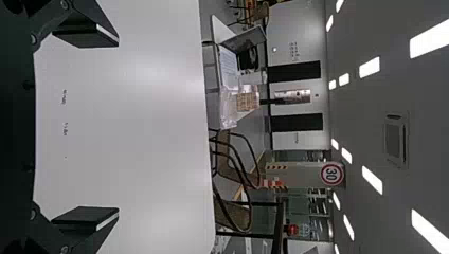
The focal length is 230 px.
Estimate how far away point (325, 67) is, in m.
9.77
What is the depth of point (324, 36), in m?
9.63
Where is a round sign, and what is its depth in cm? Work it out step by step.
Location: (333, 174)
Endpoints: (321, 175), (343, 175)
Apparent size = 343 − 321 = 22 px
Actual size ≈ 42.3 cm
Depth = focal length × actual size / apparent size = 230 × 42.3 / 22 = 442.2 cm
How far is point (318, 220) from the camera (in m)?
10.57
